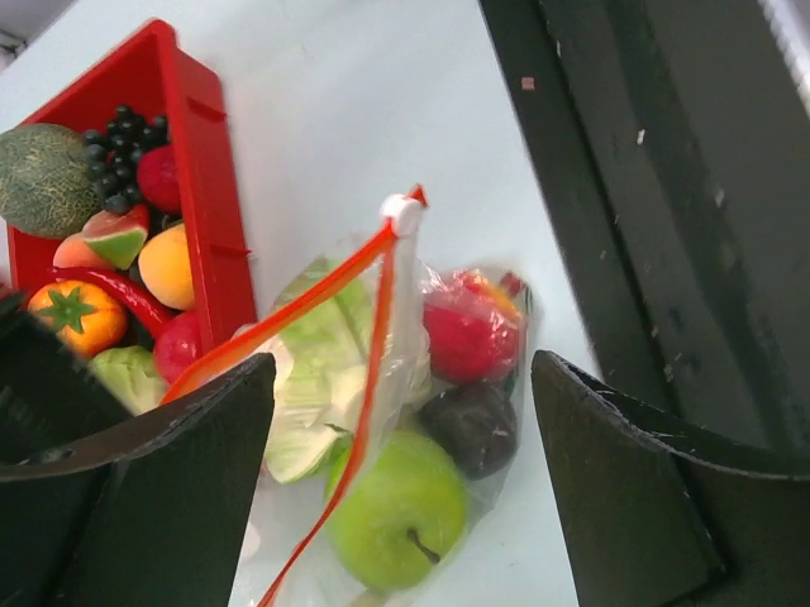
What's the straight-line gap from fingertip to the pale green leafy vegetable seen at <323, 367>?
11.9 centimeters.
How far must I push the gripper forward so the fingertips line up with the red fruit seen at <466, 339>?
9.5 centimeters.
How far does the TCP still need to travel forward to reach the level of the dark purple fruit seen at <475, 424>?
4.8 centimeters.
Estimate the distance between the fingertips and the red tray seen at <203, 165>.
37.9 centimeters.
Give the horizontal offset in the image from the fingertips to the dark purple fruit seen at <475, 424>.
Right: 4.0 centimeters.
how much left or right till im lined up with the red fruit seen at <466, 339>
Right: 3.7 centimeters.
